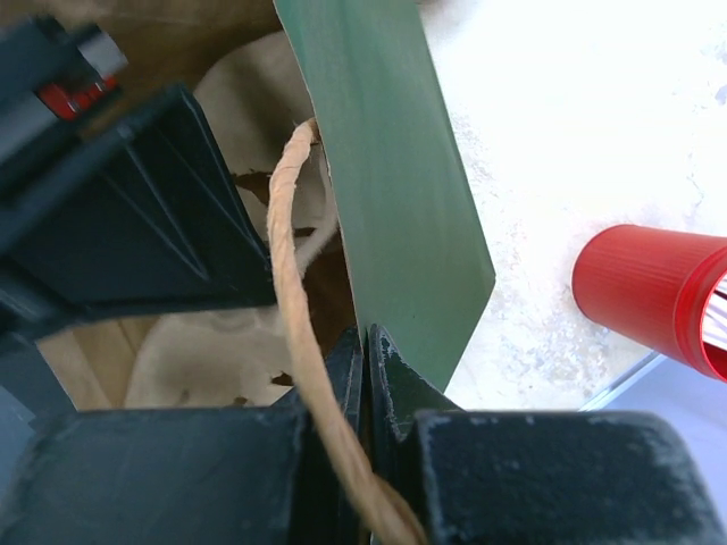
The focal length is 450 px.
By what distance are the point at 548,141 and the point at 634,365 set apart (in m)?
0.263

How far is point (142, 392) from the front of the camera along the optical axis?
203 mm

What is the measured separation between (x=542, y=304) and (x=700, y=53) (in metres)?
0.277

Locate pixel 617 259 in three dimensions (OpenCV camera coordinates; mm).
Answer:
(217, -18, 393)

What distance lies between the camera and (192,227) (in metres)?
0.131

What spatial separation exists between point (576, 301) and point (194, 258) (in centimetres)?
41.0

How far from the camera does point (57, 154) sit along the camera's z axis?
4.12 inches

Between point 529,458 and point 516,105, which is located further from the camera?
point 516,105

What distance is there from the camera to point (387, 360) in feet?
0.353

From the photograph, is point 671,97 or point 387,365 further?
point 671,97

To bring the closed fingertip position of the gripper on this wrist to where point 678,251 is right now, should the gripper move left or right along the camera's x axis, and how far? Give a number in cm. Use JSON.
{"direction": "right", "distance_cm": 23.6}

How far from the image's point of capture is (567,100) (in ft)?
1.340

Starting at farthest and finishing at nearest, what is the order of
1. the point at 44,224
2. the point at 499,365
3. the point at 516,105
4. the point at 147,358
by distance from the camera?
1. the point at 499,365
2. the point at 516,105
3. the point at 147,358
4. the point at 44,224

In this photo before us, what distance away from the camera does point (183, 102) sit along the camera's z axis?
116 millimetres

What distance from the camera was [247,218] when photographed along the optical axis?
14.8cm

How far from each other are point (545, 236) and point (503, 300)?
7.4 cm

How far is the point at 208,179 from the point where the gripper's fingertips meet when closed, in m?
0.069

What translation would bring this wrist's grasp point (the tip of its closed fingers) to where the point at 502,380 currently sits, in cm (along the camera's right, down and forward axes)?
(13.6, 8.7, 31.1)

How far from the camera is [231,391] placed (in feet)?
0.679

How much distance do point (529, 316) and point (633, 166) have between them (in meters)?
0.176

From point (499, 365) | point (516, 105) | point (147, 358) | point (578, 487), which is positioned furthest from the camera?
point (499, 365)

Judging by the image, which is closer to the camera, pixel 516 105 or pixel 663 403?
pixel 516 105

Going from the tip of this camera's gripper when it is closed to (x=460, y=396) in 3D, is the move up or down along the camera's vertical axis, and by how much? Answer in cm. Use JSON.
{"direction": "down", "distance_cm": 10.2}

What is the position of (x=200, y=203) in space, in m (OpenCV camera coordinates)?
(-0.051, -0.022, 0.132)

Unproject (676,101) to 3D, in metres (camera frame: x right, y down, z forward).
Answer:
(0.291, -0.171, 0.423)

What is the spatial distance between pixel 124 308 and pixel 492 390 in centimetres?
41.0

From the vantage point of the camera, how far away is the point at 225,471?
0.031 m
